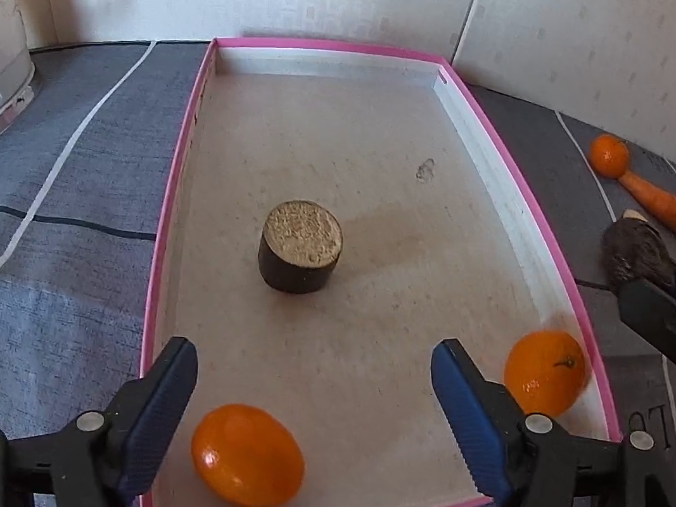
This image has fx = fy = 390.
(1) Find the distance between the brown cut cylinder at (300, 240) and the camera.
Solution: It's 15.9 centimeters away.
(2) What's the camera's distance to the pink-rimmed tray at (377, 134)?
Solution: I'd say 25.1 centimeters.
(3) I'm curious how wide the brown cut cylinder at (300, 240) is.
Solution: I'd say 3.3 centimeters.
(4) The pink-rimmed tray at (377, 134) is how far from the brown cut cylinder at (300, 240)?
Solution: Approximately 12.5 centimeters.
